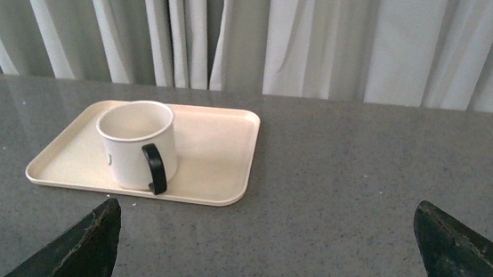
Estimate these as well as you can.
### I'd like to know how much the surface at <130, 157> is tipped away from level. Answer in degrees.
Around 85°

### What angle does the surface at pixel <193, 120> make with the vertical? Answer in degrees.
Around 89°

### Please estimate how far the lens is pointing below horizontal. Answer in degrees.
Around 33°

